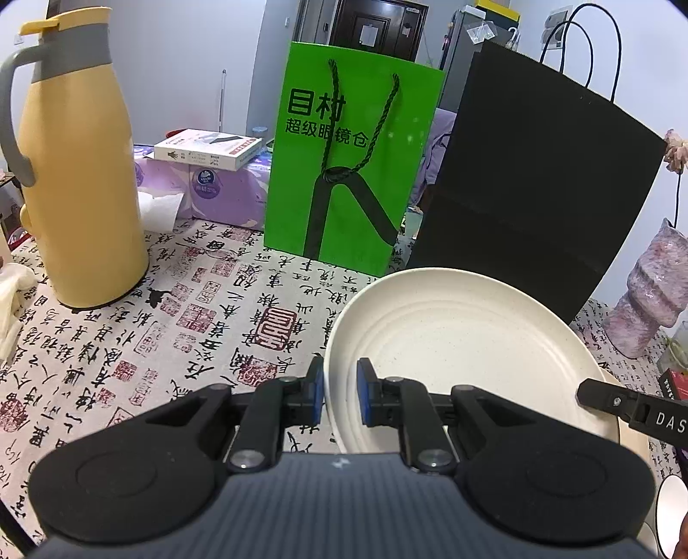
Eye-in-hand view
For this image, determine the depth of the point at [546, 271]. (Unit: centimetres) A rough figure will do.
36 centimetres
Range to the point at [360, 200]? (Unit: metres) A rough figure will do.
0.38 metres
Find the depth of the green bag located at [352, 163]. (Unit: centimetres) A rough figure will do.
36 centimetres
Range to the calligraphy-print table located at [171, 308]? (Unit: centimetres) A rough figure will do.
32 centimetres
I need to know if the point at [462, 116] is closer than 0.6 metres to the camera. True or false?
true
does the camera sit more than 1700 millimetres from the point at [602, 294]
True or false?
false
